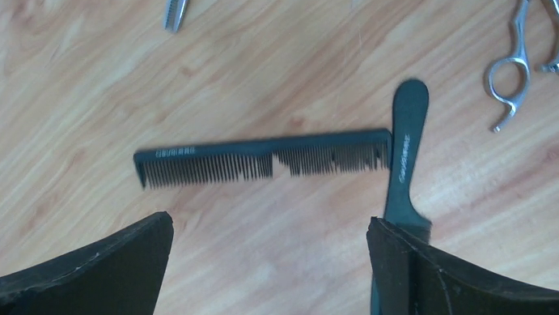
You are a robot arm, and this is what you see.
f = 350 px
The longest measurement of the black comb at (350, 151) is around 18.3 cm.
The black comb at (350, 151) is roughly 2.7 cm across.
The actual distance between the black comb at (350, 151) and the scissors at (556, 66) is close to 12.7 cm.
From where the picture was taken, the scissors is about 19.9 cm away.
